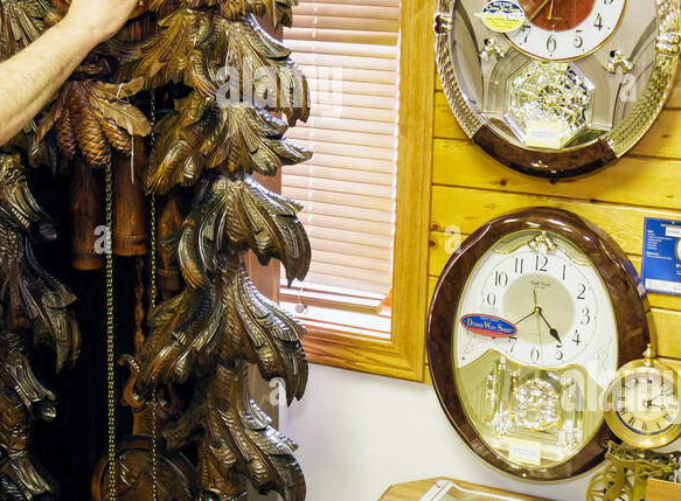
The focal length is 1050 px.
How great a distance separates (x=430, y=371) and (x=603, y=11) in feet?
2.70

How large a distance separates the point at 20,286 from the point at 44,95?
0.42 meters

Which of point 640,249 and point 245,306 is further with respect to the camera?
point 640,249

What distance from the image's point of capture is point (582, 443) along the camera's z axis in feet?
6.89

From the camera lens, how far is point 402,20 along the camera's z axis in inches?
86.3

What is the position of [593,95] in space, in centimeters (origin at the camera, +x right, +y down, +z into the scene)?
(48, -30, 200)

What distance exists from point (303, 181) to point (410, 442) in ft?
2.12

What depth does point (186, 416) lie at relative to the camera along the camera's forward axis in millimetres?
1837

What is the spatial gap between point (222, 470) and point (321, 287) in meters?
0.81

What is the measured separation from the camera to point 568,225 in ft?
6.77

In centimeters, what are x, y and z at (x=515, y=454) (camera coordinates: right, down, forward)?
(35, 40, 216)

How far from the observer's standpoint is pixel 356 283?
8.28 feet

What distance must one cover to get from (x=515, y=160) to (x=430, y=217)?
10.1 inches

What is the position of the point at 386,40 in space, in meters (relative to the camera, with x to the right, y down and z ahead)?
(0.10, -0.47, 2.33)

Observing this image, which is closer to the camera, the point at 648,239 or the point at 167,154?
the point at 167,154

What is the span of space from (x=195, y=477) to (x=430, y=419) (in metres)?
0.59

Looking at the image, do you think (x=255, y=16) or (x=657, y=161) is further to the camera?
(x=657, y=161)

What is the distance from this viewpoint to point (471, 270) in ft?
7.08

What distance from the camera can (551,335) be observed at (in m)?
2.11

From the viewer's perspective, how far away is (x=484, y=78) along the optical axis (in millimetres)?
2082

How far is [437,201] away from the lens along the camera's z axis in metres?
2.24
